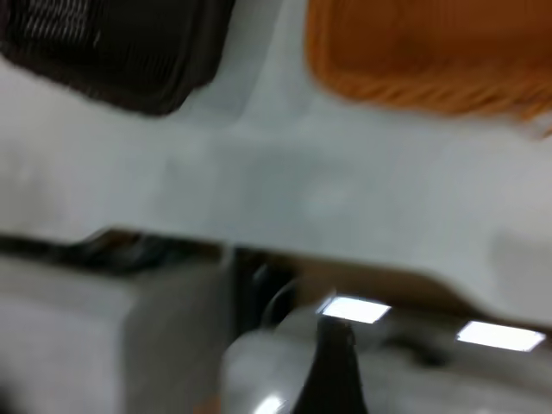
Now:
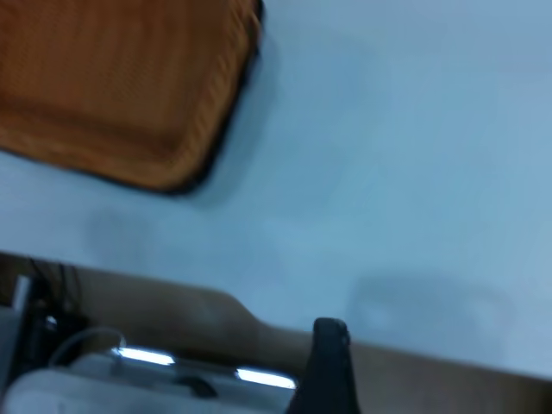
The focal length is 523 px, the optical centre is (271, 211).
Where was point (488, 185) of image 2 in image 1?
out of view
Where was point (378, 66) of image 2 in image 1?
out of view
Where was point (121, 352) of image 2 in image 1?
[327, 308]
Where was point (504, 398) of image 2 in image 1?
out of view
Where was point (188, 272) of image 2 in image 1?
[373, 246]
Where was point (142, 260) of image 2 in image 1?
[315, 235]
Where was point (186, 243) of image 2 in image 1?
[366, 210]
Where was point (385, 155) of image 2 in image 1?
out of view
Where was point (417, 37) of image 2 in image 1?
out of view
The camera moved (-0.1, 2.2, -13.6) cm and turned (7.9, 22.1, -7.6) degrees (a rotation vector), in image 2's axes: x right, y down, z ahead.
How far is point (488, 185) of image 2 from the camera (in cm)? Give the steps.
Match in image 1: out of view, so can't triangulate
Depth by eye ≈ 51.0 cm
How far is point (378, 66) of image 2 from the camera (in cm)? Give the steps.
Match in image 1: out of view, so can't triangulate
Depth by eye ≈ 53.1 cm
